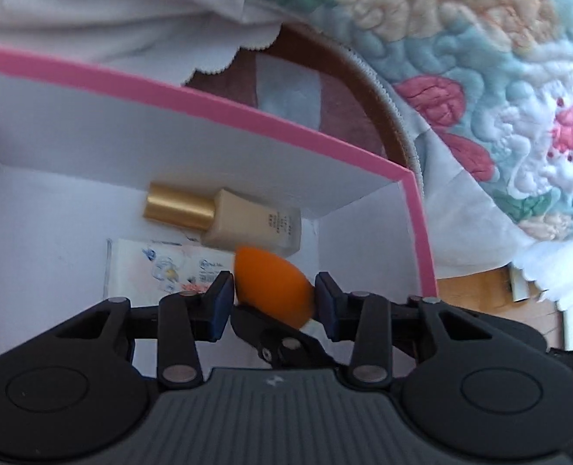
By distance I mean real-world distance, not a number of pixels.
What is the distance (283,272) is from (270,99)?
163 mm

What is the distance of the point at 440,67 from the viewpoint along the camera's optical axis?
14.6 cm

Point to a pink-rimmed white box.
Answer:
(166, 89)

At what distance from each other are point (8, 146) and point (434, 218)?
0.312m

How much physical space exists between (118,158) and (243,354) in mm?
149

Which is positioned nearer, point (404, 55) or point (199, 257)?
point (404, 55)

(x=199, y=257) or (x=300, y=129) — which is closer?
(x=300, y=129)

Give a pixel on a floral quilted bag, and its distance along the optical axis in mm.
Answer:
(465,45), 124 mm

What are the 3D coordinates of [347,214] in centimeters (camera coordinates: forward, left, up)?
(25.4, -4.8, 1.4)

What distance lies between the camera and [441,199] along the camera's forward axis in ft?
0.775

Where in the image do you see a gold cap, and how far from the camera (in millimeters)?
(180, 207), 193 millimeters

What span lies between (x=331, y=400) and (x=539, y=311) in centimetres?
113.3

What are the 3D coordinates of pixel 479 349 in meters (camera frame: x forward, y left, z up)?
(0.065, -0.047, -0.029)

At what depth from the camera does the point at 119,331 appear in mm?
76

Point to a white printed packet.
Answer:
(157, 271)

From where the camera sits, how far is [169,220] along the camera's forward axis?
0.636 ft

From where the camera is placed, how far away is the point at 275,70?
229 millimetres

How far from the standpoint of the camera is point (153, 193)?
0.185m

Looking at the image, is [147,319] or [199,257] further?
[199,257]

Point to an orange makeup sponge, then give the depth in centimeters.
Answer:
[270, 284], 14.5 centimeters

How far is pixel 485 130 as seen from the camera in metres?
0.170

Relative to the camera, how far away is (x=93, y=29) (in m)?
0.148
